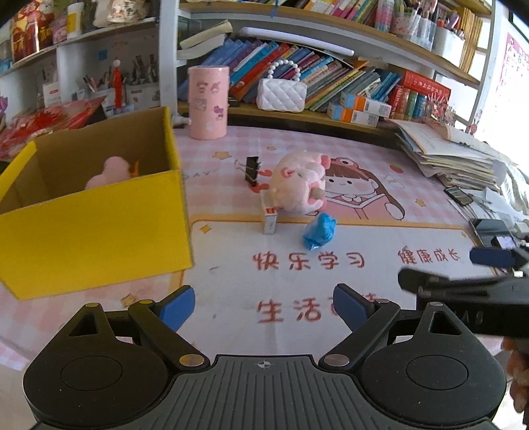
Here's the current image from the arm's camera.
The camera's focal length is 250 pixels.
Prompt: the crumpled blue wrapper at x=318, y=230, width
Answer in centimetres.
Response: 3.1

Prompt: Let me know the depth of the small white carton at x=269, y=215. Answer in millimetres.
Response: 289

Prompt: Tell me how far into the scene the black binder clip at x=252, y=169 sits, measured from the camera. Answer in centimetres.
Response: 37.4

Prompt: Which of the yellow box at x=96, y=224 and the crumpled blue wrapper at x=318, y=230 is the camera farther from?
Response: crumpled blue wrapper

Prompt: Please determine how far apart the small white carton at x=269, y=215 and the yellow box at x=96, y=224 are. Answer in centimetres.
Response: 18.8

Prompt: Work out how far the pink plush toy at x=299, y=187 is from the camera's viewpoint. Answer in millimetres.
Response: 272

